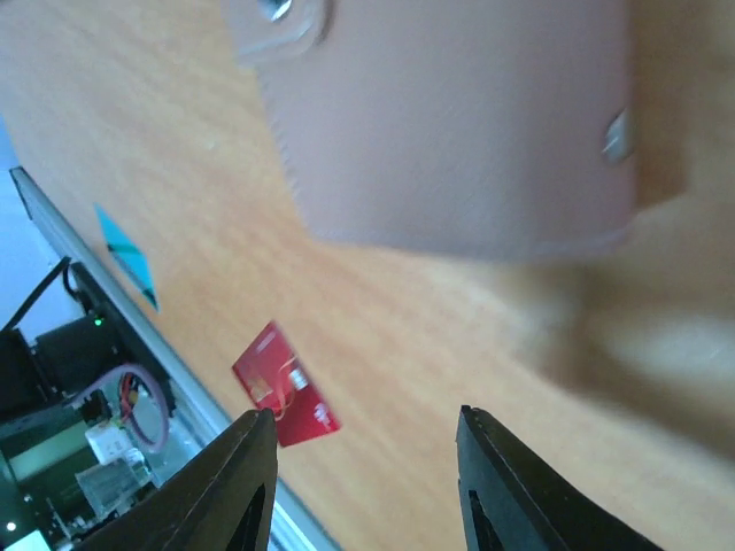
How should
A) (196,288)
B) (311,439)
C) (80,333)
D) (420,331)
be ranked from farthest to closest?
(80,333), (196,288), (311,439), (420,331)

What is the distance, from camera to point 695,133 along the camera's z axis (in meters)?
0.06

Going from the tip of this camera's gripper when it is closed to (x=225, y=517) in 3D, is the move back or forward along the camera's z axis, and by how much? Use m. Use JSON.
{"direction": "back", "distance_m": 0.027}

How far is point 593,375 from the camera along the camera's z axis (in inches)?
3.58

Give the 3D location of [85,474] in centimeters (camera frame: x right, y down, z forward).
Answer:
(-47.3, 34.4, 75.8)

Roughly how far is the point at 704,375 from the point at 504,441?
36 mm

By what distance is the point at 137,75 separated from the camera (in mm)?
191

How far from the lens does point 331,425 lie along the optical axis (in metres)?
0.19

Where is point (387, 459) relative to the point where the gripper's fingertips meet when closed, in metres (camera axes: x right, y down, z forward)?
(0.008, 0.036, 0.073)

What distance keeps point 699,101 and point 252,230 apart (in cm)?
14.2

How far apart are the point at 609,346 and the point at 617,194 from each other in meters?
0.03

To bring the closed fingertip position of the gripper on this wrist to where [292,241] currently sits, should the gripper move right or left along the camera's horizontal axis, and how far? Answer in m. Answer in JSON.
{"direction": "left", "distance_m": 0.025}

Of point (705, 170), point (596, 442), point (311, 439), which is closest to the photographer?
point (705, 170)

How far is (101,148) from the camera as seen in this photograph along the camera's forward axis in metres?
0.27

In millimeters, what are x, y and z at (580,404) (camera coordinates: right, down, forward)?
(46, 28, 96)

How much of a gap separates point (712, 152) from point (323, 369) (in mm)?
142

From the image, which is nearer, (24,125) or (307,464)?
(307,464)

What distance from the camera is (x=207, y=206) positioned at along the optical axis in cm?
19.3

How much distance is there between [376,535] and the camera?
0.21 meters

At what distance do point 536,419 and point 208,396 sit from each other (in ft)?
1.00

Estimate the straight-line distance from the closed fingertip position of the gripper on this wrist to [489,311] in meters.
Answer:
0.04

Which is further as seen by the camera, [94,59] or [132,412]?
[132,412]

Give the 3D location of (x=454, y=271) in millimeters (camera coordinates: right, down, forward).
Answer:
(21, 0, 107)

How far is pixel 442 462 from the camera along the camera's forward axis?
0.469 ft

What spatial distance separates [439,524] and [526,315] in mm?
103

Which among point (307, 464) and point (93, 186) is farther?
point (93, 186)

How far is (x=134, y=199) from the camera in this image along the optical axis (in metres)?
0.26
